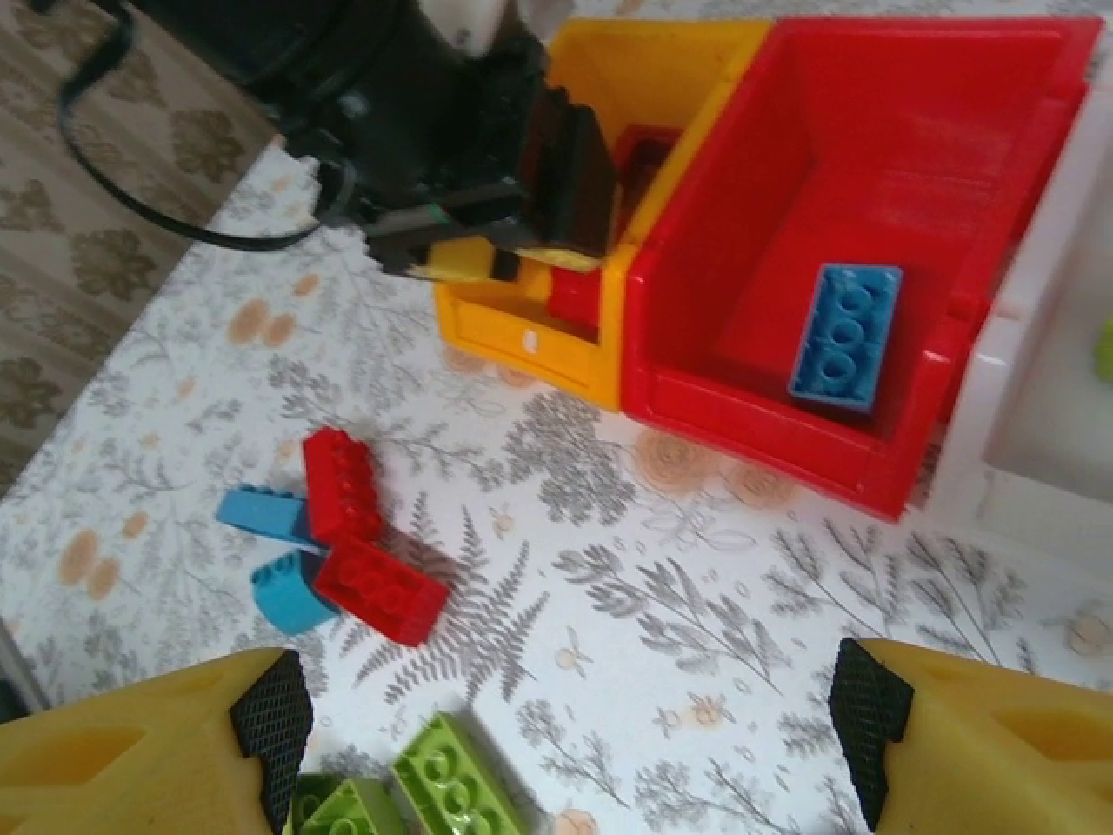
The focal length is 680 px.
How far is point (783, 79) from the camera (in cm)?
29.4
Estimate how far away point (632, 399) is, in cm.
29.1
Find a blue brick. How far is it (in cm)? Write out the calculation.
Location: (840, 357)
Edge pixels: (807, 323), (885, 341)
Span in the image = sqrt((885 - 807)**2 + (341 - 323)**2) = 80 px
Actual span ~ 3.1 cm
Depth = focal length * actual span / span in the image = 680 * 3.1 / 80 = 26.4 cm
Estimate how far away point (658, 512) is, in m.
0.304
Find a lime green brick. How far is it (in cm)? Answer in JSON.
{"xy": [454, 792], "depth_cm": 28.1}
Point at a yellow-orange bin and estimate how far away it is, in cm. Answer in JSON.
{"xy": [647, 73], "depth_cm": 34.4}
